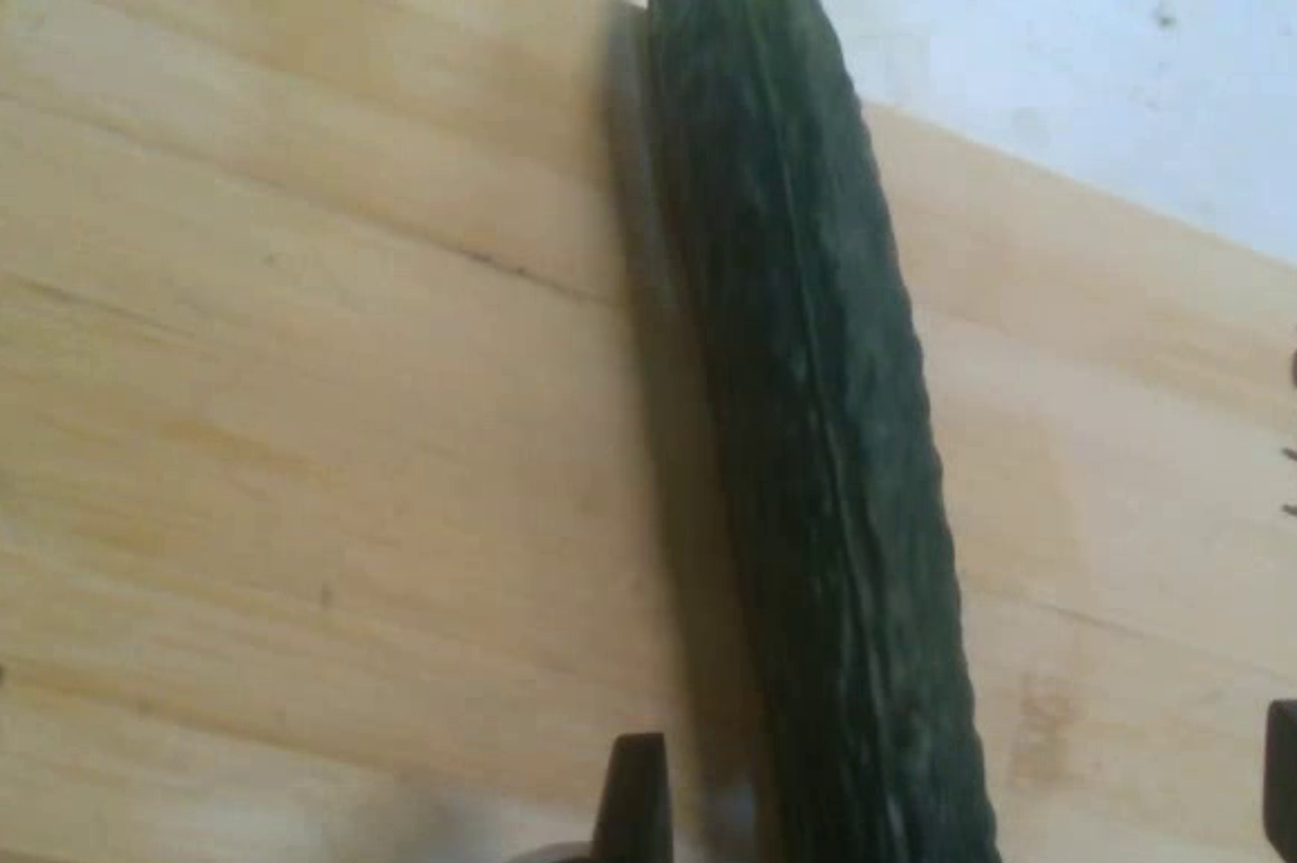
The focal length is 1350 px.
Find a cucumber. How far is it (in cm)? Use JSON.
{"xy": [768, 177], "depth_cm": 23.6}
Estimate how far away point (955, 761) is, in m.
0.213
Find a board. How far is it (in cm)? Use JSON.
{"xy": [365, 526], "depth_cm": 22.8}
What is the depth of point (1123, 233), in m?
0.308
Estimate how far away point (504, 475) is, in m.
0.239
